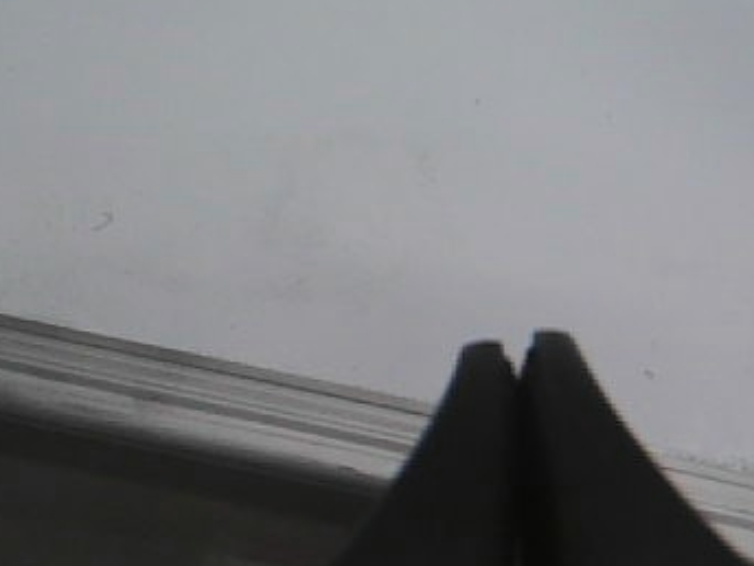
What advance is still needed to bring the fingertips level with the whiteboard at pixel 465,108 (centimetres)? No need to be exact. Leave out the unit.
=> 14
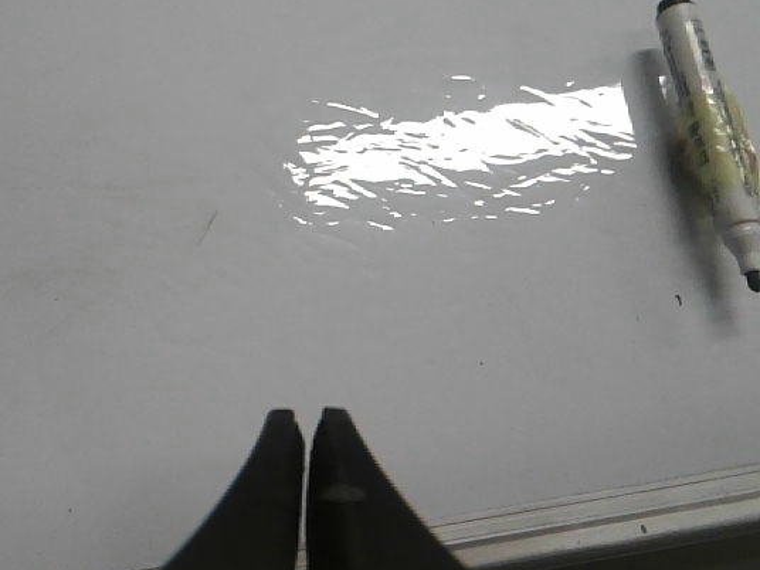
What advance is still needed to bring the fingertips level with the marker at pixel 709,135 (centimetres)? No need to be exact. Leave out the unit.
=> 17
